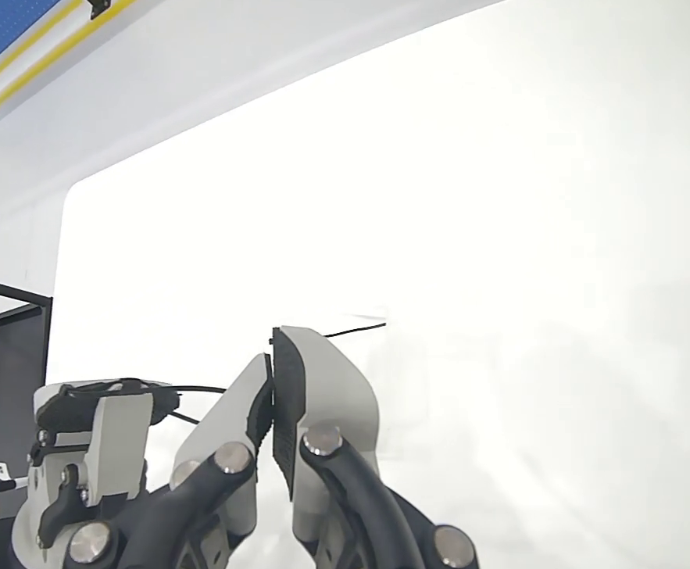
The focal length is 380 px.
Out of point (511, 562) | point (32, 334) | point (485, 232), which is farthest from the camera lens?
point (32, 334)

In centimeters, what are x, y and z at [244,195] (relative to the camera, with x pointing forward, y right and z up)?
(40.9, -11.2, 9.7)

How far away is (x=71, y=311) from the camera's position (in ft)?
1.48

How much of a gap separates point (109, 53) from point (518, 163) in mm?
2349

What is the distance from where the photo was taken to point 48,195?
65.66 inches

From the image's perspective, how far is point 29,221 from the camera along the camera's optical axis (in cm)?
165.9

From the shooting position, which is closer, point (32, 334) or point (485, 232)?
point (485, 232)

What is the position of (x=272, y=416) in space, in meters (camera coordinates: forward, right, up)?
(0.110, -0.022, -0.041)

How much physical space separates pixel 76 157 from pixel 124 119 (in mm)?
321

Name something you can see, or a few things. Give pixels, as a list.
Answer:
- tie (355, 329)

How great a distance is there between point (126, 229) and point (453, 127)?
397 millimetres

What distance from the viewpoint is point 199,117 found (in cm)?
147.9

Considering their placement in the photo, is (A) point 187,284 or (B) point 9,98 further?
(B) point 9,98

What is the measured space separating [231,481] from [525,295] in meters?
0.27

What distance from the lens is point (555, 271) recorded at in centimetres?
29.5

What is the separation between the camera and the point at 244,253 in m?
0.39

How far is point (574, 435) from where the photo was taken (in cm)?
25.8

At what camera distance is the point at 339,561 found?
7.3 cm
